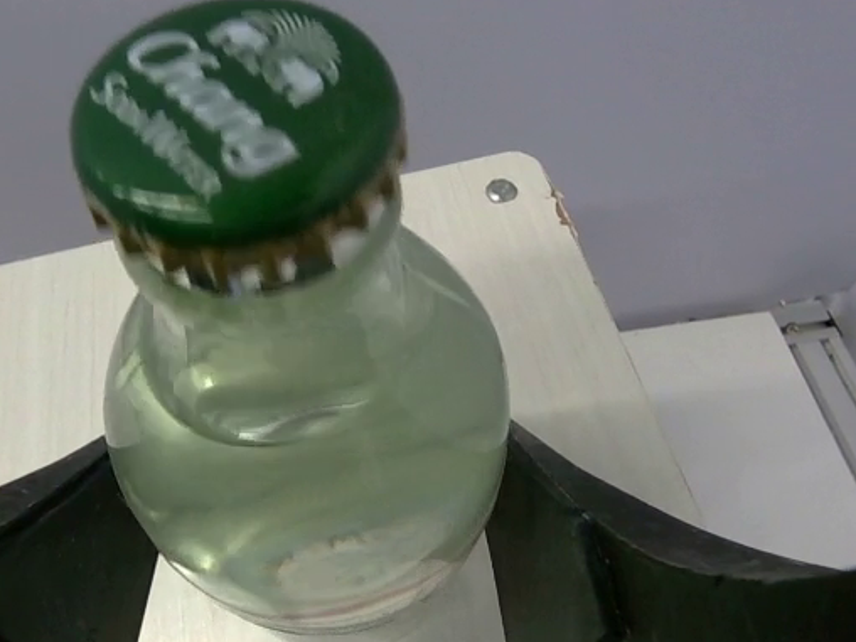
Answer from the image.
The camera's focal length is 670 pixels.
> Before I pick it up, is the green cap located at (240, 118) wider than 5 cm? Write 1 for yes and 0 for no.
0
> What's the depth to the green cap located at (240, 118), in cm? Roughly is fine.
~6 cm
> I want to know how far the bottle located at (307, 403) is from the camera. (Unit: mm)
~86 mm
